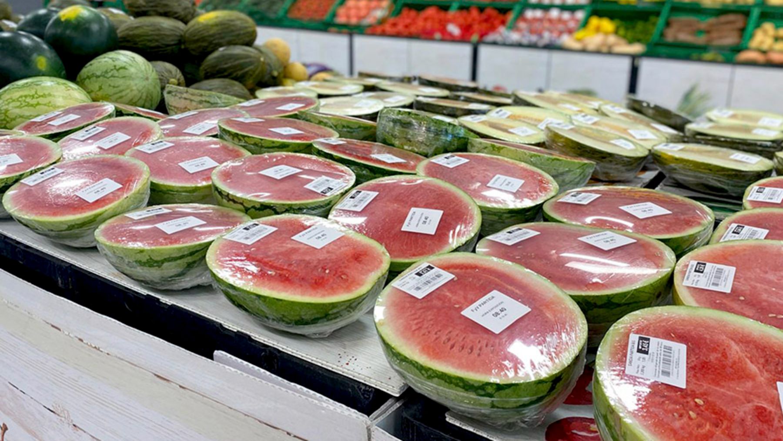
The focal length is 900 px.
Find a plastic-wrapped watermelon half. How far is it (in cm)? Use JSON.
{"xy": [482, 338], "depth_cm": 102.1}
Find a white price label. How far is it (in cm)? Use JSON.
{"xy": [496, 311], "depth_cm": 105.5}
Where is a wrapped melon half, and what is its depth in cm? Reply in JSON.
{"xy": [711, 167], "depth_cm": 166.8}
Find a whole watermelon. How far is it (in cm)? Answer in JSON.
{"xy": [121, 80], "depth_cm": 215.9}
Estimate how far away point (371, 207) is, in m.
1.35
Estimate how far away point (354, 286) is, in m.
1.14
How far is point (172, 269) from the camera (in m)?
1.25
